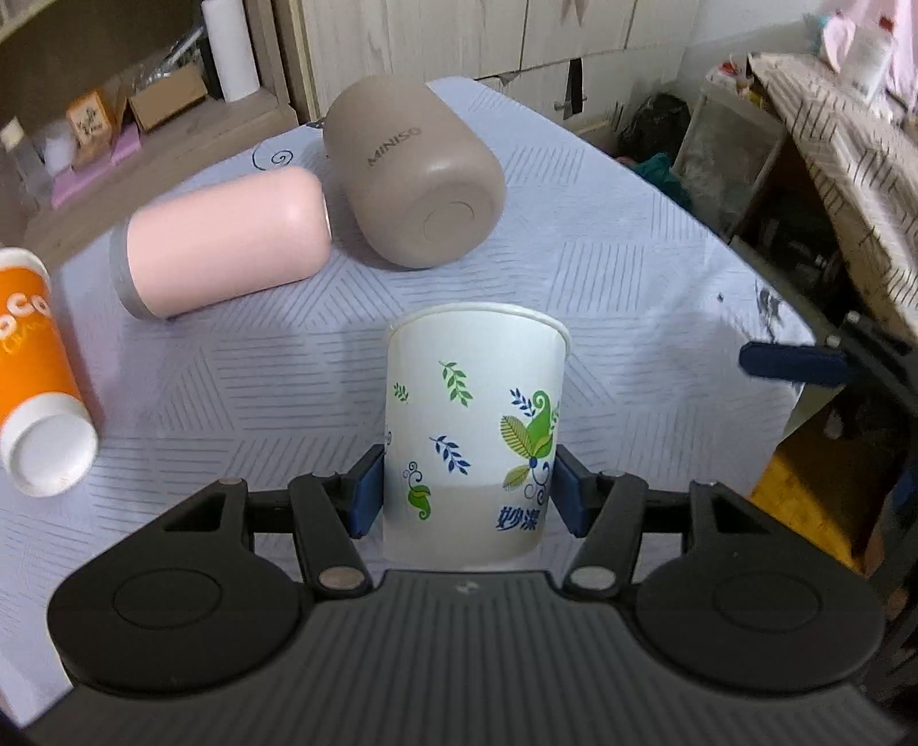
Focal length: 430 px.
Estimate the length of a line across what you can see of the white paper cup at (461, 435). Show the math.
True size ≈ 5.1 cm
Edges: (386, 432), (557, 440)
Size in the image = √((557 − 386)² + (440 − 432)²) = 171 px
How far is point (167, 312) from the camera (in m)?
0.180
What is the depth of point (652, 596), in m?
0.054
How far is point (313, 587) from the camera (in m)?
0.058
